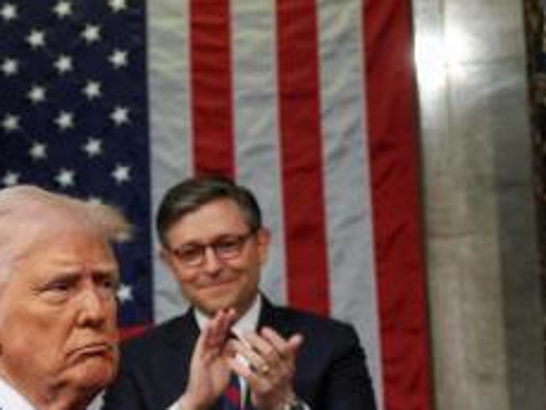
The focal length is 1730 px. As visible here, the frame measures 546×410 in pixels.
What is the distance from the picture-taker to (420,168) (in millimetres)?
7064

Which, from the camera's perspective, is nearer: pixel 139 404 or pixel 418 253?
pixel 139 404

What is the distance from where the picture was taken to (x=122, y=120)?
23.8 ft

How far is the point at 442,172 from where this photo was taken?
7.08m

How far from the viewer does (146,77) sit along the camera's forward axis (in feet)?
23.9

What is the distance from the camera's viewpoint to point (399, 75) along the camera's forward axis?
7.07 metres

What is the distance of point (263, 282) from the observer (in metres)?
6.93

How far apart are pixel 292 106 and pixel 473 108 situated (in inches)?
29.0

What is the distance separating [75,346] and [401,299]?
423 cm

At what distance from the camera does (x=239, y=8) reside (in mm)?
7265

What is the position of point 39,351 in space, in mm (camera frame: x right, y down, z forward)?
(-365, 229, 2692)

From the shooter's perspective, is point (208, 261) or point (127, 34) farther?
point (127, 34)

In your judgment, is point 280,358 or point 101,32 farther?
point 101,32

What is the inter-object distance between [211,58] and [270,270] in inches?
37.7

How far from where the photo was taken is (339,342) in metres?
4.32

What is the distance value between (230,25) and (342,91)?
57cm

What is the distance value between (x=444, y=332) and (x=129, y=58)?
69.0 inches

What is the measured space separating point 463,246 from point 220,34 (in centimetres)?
134

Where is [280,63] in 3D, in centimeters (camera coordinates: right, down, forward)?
(3, -59, 718)

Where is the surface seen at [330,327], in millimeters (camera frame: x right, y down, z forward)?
(142, 307, 4362)

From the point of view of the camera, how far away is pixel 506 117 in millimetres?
7082
